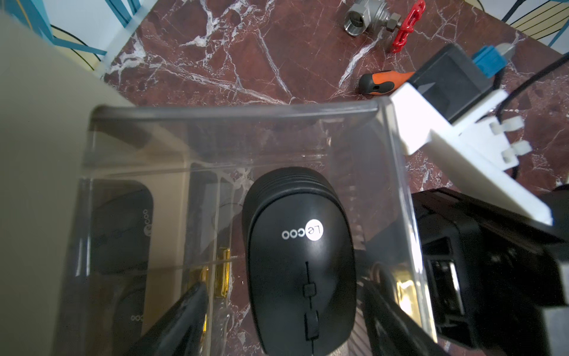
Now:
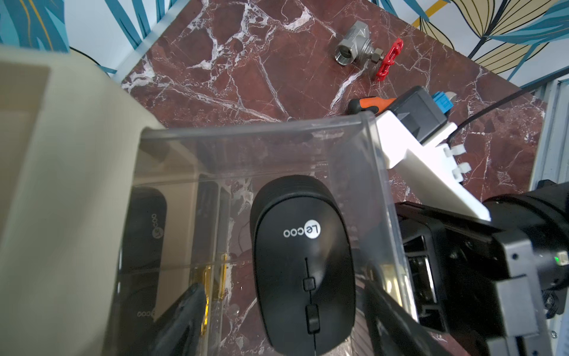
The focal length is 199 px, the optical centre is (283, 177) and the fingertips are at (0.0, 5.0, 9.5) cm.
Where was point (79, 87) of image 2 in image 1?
out of view
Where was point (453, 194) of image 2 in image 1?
[495, 186]
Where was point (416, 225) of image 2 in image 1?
[441, 223]
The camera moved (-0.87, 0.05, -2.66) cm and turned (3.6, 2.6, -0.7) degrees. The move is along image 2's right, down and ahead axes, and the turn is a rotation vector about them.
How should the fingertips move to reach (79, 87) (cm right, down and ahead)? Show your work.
In image 1: out of view, so can't triangulate
Depth ≈ 7.8 cm
Right of the camera ≈ -8.0 cm
Down from the camera ≈ -3.3 cm
Offset = (right, down, depth) - fingertips = (-8.0, -3.3, 7.8) - (0.0, 5.0, 9.5) = (-8.0, -8.3, -1.7) cm
Would the fingertips close on that exact spot? no
